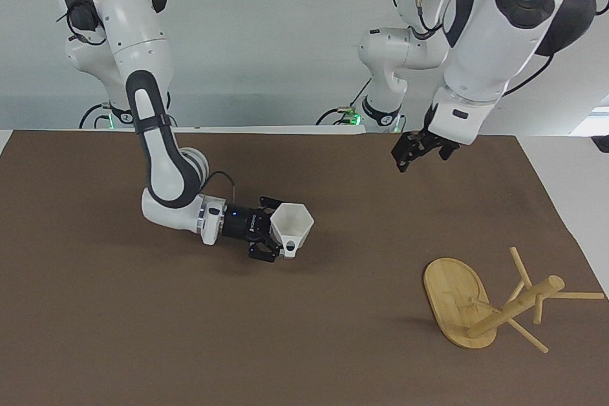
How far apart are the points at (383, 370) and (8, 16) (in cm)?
178.3
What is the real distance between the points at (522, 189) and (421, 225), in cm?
34.8
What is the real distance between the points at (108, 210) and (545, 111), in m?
2.194
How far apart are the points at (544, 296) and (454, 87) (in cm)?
38.6
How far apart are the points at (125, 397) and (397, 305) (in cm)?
62.2
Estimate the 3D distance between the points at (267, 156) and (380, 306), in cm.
53.2
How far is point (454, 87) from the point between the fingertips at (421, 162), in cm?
22.2
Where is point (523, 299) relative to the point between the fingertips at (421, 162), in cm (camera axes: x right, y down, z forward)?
15.6, 25.1, -6.3
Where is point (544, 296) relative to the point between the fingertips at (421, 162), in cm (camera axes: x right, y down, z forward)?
15.8, 23.5, -11.0
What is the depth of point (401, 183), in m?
1.133
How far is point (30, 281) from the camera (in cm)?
94.0
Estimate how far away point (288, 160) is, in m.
1.180
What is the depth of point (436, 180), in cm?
113.2
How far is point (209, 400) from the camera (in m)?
0.795
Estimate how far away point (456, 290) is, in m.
0.934
